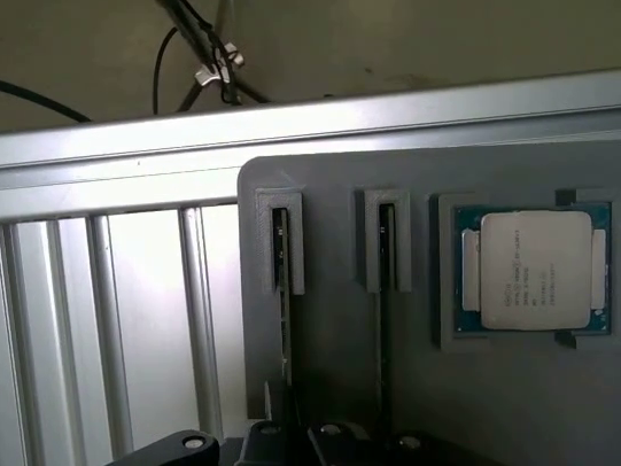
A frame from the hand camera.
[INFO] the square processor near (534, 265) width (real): 5.0cm
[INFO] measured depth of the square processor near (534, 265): 15.7cm
